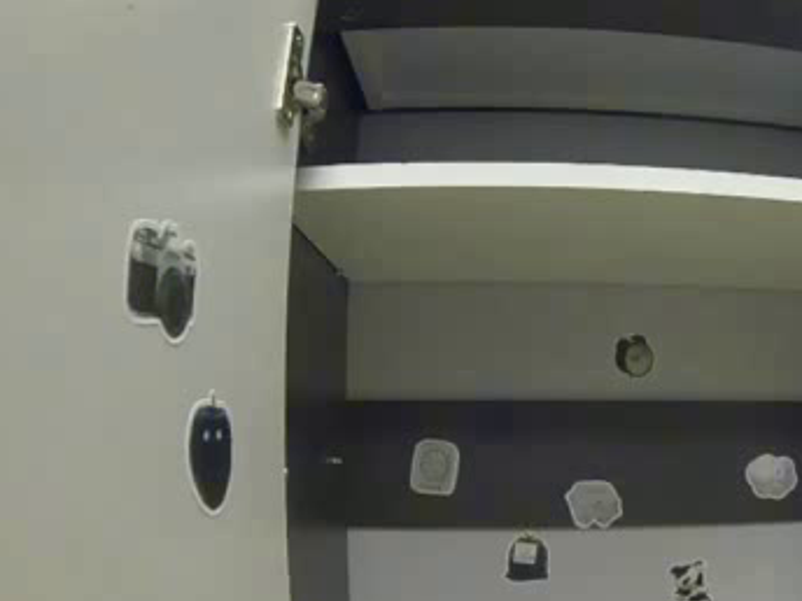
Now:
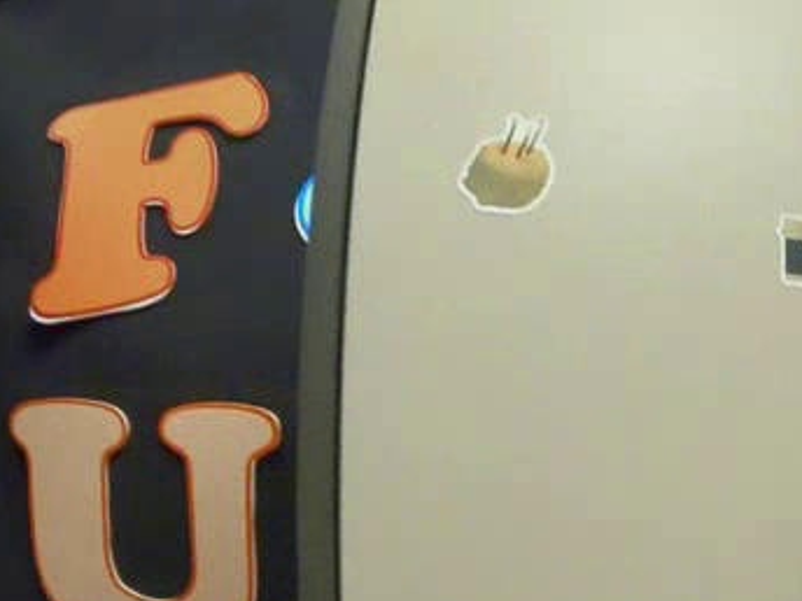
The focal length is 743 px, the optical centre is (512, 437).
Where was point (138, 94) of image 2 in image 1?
hidden
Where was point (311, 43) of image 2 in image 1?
hidden
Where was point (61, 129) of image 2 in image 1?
hidden
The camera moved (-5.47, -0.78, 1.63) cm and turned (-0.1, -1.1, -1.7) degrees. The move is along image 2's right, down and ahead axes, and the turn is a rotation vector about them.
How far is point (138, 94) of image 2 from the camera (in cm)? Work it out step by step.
In image 1: hidden, so can't triangulate
Estimated depth ≈ 76.7 cm
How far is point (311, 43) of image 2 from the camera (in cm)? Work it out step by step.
In image 1: hidden, so can't triangulate
Estimated depth ≈ 79.2 cm
